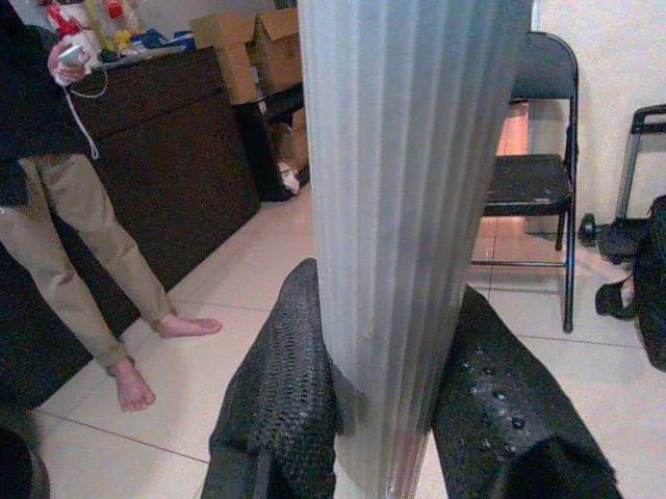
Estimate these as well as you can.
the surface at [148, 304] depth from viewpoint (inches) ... 53.9
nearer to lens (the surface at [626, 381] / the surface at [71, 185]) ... surface at [626, 381]
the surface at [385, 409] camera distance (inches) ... 2.8
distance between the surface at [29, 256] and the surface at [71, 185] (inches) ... 8.6
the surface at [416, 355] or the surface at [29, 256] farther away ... surface at [29, 256]
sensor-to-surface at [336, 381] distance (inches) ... 2.8
